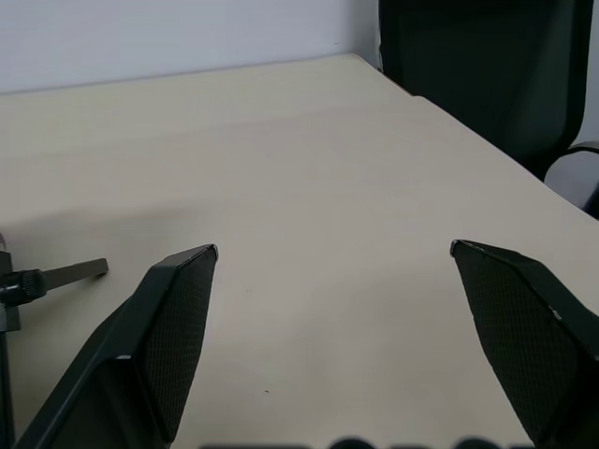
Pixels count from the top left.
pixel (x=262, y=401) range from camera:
0.159 m
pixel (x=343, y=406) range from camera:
0.159 m
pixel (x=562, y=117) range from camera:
0.756 m
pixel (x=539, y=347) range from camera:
0.068 m
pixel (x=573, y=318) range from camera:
0.063 m
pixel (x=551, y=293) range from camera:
0.069 m
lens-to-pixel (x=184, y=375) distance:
0.078 m
